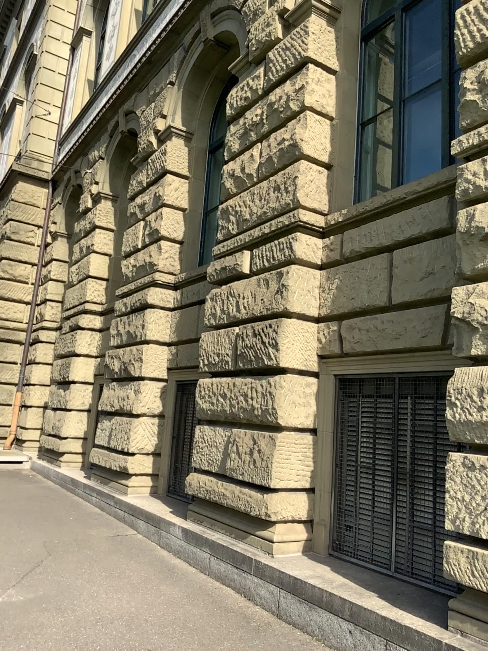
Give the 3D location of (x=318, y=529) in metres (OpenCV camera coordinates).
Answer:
(0.65, 1.82, 4.73)

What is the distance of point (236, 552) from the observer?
4715 millimetres

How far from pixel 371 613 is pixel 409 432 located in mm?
1379

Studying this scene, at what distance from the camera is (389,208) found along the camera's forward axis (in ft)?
14.9

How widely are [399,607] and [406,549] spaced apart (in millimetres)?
747

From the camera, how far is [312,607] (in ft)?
12.5

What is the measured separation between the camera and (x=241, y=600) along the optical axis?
4266 millimetres

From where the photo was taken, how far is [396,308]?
4293 mm

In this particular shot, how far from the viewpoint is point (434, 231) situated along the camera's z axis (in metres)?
4.10

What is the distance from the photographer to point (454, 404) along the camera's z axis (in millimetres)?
3227

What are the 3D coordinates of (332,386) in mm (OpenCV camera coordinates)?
(807, 610, 4902)

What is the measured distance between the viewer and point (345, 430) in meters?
4.82

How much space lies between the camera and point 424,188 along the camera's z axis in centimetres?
424

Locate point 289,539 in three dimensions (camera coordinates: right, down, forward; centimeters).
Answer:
(39, 184, 457)

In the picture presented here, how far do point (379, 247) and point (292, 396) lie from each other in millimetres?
1474

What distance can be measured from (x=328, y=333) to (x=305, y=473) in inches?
48.4
